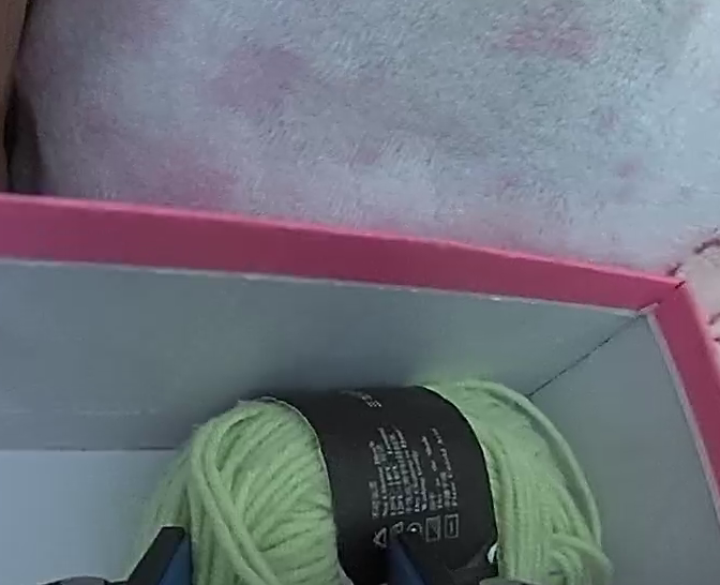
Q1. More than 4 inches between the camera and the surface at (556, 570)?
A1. Yes.

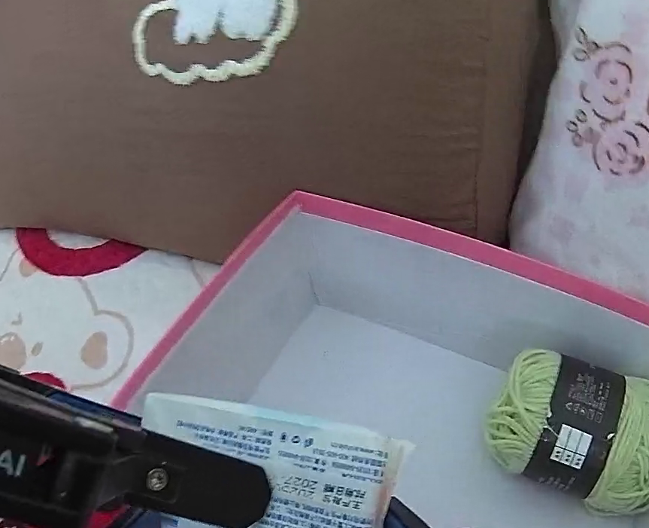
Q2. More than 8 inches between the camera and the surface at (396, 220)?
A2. Yes.

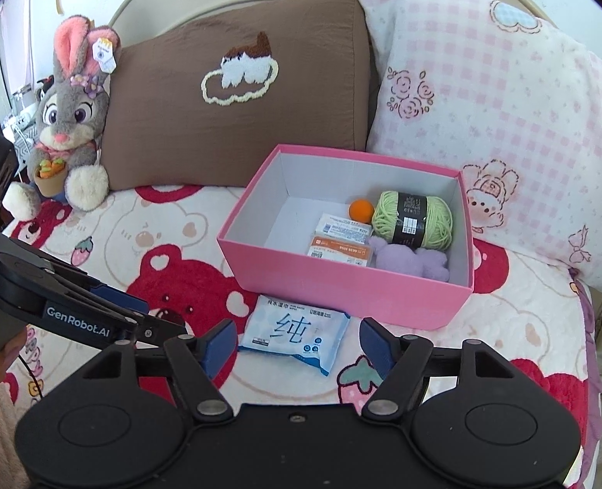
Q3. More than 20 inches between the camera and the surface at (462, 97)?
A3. No.

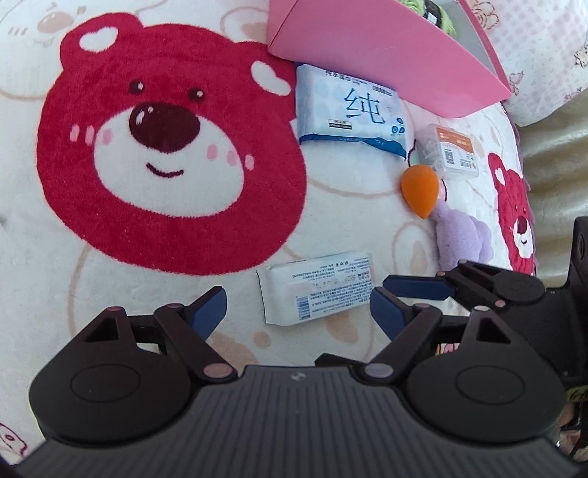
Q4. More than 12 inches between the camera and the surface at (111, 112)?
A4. No.

